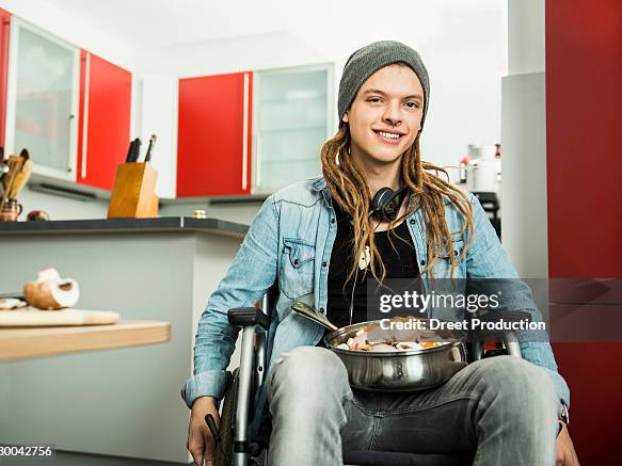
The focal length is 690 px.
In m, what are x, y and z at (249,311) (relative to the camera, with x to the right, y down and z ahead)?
(-0.11, 0.14, 1.19)

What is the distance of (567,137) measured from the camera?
188 centimetres

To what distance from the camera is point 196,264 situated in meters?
2.46

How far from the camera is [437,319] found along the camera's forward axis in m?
1.37

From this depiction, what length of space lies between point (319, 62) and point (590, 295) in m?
3.07

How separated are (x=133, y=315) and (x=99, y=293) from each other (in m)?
0.17

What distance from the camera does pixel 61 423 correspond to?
2.63 m

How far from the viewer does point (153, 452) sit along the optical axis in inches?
96.9

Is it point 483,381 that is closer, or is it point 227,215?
point 483,381

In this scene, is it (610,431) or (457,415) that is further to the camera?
(610,431)

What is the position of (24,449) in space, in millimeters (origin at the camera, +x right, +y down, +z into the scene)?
(-1122, 847, 2712)

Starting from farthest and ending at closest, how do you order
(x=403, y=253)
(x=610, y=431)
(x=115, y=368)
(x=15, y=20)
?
(x=15, y=20) > (x=115, y=368) > (x=610, y=431) > (x=403, y=253)

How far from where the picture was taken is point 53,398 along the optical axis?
104 inches

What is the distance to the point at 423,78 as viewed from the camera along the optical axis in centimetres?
148

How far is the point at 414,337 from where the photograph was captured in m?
1.22

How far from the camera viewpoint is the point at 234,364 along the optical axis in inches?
104

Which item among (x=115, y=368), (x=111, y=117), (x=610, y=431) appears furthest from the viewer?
(x=111, y=117)

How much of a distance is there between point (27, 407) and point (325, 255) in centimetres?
181

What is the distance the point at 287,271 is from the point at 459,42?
3.43 metres

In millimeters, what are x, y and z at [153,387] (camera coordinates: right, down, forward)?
(-567, 556, 2494)

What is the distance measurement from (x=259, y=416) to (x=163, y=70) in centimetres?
411

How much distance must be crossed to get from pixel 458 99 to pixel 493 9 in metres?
0.58

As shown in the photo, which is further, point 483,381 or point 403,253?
point 403,253
